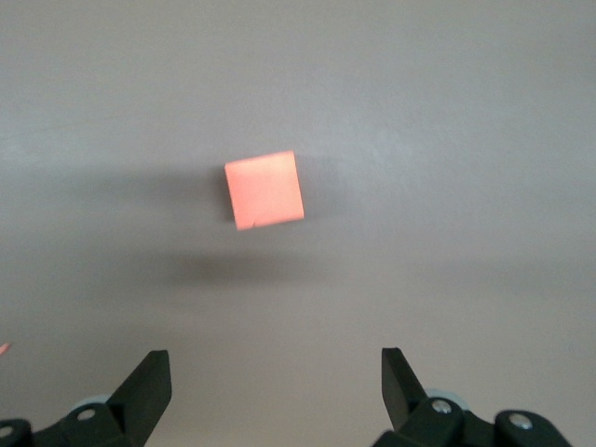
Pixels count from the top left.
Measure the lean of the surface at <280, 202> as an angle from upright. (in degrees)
89
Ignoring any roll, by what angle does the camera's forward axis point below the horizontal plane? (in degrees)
82
